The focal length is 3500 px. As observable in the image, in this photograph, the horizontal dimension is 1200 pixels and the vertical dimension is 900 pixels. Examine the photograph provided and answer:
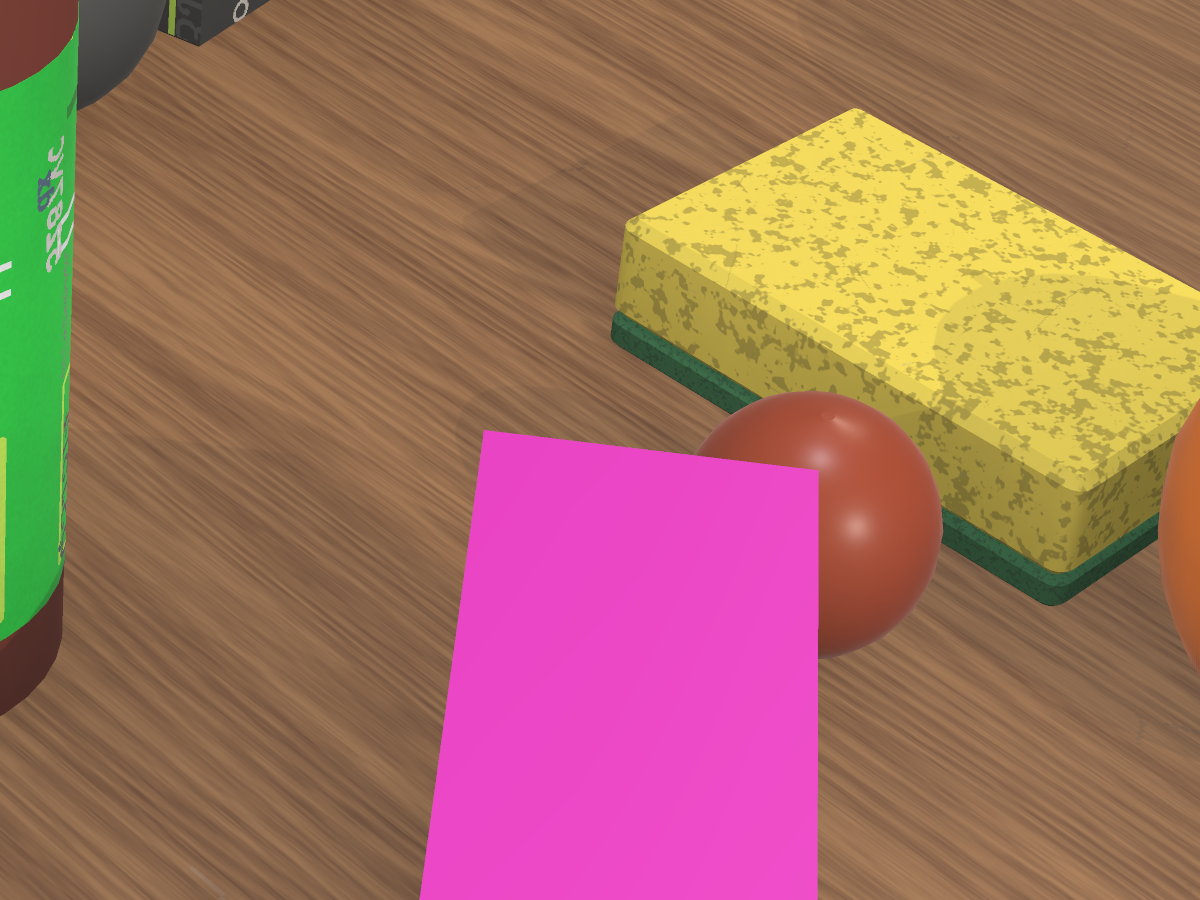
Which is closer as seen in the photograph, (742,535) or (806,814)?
(806,814)

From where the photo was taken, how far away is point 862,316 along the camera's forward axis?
1.968 ft

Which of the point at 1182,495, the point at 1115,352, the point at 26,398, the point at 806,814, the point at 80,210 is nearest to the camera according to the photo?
the point at 806,814

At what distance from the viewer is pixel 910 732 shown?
55.4cm

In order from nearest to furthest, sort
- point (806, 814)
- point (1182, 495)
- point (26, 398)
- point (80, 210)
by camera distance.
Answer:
point (806, 814), point (26, 398), point (1182, 495), point (80, 210)

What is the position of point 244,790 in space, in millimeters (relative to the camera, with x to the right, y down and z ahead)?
(-53, 51, 526)

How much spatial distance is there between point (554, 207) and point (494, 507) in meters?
0.196

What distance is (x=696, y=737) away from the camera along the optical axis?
0.446m

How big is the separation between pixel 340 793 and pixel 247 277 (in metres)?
0.140

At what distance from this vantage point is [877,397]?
591 millimetres

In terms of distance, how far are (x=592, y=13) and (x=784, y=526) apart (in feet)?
0.881

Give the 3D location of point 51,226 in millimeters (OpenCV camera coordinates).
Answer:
(-77, -31, 492)

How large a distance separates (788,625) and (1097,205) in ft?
0.809

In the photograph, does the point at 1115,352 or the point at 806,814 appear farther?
the point at 1115,352

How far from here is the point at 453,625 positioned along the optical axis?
56.3 cm

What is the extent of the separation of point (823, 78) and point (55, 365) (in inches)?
9.98

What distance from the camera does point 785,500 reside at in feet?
1.604

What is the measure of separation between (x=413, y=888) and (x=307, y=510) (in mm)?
91

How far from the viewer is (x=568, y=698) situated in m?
0.449

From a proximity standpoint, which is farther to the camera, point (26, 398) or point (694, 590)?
point (26, 398)

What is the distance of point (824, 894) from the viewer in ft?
1.710

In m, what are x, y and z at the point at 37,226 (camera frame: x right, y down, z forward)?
(-0.078, -0.031, 0.487)

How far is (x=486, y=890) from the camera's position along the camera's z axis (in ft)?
1.374
